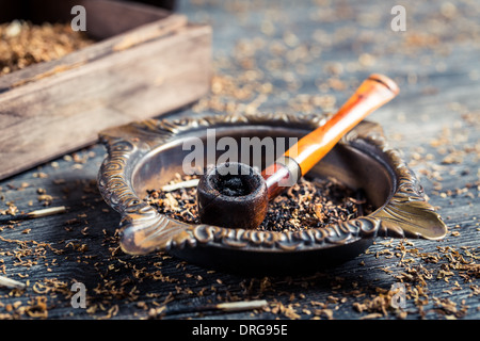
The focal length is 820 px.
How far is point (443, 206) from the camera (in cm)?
46.9
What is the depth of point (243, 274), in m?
0.394
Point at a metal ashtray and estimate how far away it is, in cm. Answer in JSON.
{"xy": [261, 248], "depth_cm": 37.0}
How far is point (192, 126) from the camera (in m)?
0.455
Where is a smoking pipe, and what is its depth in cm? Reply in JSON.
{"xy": [257, 189], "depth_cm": 40.1}
